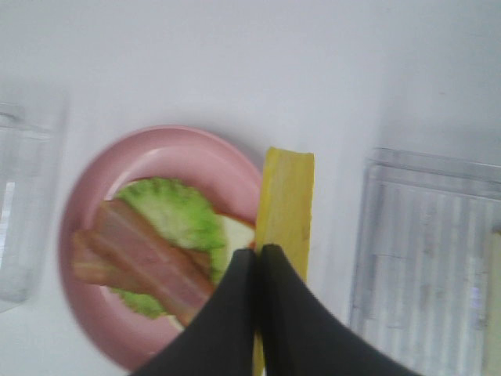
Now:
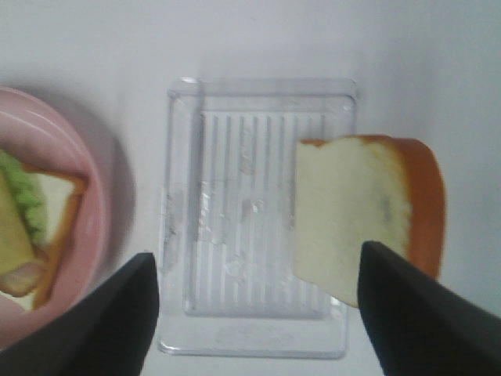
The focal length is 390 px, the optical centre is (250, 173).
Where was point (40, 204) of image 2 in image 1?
[223, 245]
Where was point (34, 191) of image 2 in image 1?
[219, 232]
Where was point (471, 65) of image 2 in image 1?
out of view
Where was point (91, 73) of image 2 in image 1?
[289, 131]
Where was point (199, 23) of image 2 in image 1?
[405, 99]
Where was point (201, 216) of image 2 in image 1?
[375, 292]
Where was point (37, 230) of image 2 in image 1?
[218, 271]
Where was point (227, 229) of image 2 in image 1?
[402, 314]
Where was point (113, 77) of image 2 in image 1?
[309, 138]
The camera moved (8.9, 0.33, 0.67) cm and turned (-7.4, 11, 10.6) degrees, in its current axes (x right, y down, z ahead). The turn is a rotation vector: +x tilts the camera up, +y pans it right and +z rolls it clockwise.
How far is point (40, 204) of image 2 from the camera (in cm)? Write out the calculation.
Match in image 1: (223, 245)
Lens distortion: small
With the camera's turn undone = (223, 245) rotated by (7.4, -11, -10.6) degrees = (157, 206)
Parallax in x = 157 − 40 = 117 px
Pixels from centre = 157 − 250 = -93 px
Depth = (focal length × move right − pixels from centre × move ahead) ÷ parallax = (390 × 8.9 − (-93) × 0.67) ÷ 117 = (3471 − (-62.31)) ÷ 117 = 3533.31 ÷ 117 = 30.2 cm
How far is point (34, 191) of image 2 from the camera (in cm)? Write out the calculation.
Match in image 1: (219, 232)
Lens distortion: small
With the camera's turn undone = (219, 232) rotated by (7.4, -11, -10.6) degrees = (150, 194)
Parallax in x = 150 − 34 = 116 px
Pixels from centre = 150 − 250 = -100 px
Depth = (focal length × move right − pixels from centre × move ahead) ÷ parallax = (390 × 8.9 − (-100) × 0.67) ÷ 116 = (3471 − (-67)) ÷ 116 = 3538 ÷ 116 = 30.5 cm
